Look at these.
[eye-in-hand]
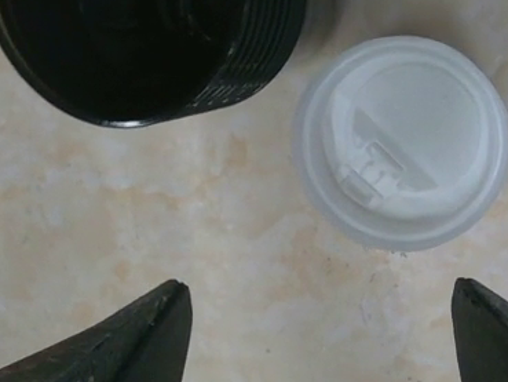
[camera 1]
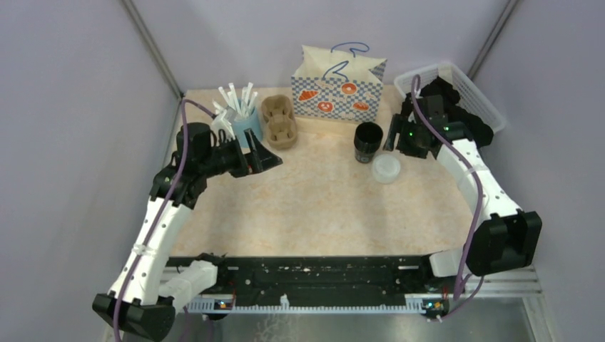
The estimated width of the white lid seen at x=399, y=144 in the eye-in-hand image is 93 mm.
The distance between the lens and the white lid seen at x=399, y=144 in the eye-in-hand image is 264 mm.
